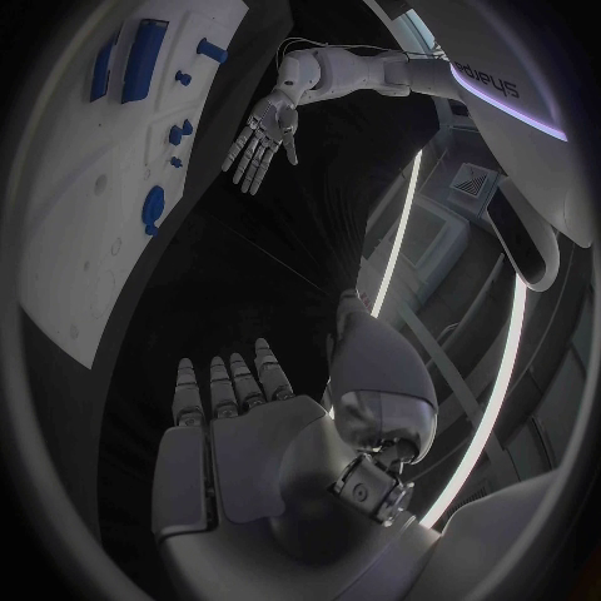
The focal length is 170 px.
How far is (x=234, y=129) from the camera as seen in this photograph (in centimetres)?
52.3

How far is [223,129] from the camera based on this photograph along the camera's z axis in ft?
1.33

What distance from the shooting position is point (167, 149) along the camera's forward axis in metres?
0.19

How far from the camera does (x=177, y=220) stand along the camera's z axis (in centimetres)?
42.1

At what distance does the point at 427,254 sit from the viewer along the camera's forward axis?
2.21 m

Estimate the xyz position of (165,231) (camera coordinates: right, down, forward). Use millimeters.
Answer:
(-354, -149, 360)

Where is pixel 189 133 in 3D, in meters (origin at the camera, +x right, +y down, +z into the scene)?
(-0.185, -0.232, 0.201)

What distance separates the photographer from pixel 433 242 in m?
2.12

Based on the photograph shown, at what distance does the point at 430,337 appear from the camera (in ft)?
6.54

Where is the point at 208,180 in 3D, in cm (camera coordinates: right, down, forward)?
(-36.2, -39.2, 57.1)

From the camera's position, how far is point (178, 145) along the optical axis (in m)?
0.22

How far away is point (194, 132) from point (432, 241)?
10.226ft

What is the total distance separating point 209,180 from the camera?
588 mm
